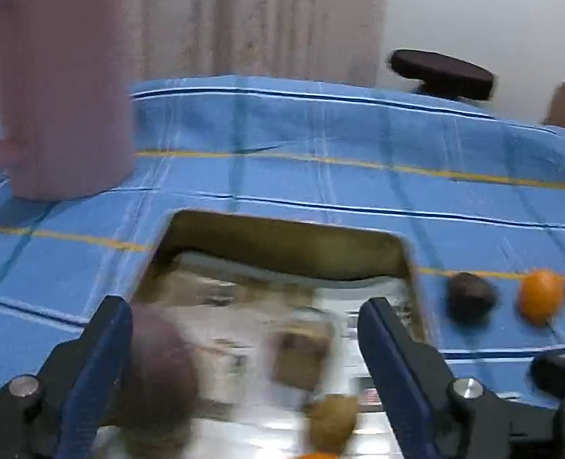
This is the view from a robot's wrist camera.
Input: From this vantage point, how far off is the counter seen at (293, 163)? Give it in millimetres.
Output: 405
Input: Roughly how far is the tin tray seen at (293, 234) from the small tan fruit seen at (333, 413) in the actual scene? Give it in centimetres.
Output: 11.5
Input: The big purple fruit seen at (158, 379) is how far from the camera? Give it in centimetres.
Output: 14.1
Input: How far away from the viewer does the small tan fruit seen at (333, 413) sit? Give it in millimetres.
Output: 172
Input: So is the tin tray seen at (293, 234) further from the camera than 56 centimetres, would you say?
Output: No
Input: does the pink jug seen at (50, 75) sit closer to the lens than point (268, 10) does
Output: Yes
